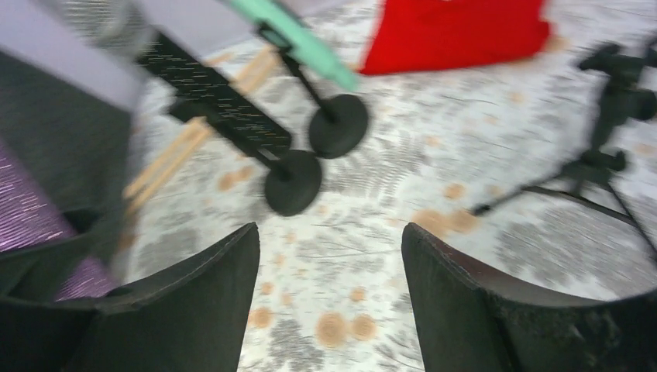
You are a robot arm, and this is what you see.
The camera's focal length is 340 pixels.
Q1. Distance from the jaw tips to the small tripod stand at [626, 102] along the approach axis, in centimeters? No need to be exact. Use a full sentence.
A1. Looking down the gripper's axis, the fingertips are behind the small tripod stand at [626, 102] by 9 cm.

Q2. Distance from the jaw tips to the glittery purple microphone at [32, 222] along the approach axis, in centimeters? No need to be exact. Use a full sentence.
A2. The fingertips would draw even with the glittery purple microphone at [32, 222] after a forward move of 5 cm.

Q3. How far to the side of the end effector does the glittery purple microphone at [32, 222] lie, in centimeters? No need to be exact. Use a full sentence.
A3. The left/right displacement of the glittery purple microphone at [32, 222] relative to the tool tip is 21 cm to the left.

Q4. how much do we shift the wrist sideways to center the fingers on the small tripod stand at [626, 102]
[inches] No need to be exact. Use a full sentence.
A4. To line the gripper up with the small tripod stand at [626, 102], it needs to move 7 in to the right.

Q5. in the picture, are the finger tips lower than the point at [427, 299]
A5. No.

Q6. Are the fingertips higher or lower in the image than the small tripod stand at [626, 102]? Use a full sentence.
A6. In the image, the fingertips appear lower than the small tripod stand at [626, 102].

